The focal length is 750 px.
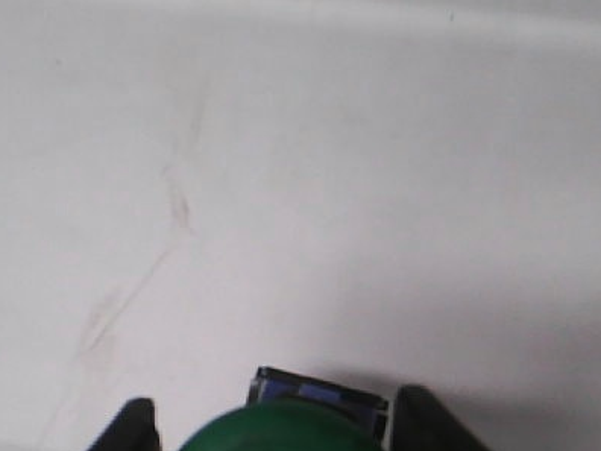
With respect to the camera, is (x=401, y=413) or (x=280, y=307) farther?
(x=280, y=307)

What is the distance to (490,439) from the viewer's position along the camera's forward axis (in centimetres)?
20.2

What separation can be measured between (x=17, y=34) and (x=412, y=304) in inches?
5.79

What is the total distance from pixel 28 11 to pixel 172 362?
11.9cm

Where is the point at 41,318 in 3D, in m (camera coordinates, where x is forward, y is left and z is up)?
(0.216, 0.076, -0.027)

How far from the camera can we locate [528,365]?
20.5 cm

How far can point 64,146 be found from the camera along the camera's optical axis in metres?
0.23

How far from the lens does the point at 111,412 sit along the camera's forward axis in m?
0.21

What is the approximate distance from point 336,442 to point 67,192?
145 millimetres

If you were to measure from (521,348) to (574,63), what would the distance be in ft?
0.27

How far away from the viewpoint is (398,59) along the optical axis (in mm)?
223

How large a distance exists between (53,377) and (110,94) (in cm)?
8.6

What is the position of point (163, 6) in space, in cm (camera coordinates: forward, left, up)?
(23.2, 4.2, 6.7)

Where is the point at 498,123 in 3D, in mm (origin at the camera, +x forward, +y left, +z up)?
(217, -56, 29)

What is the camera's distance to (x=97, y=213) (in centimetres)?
22.2

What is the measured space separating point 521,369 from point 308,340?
0.190 ft

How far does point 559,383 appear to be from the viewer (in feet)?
0.67

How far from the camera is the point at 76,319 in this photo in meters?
0.22

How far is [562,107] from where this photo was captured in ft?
0.71

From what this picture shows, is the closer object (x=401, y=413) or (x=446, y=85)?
(x=401, y=413)
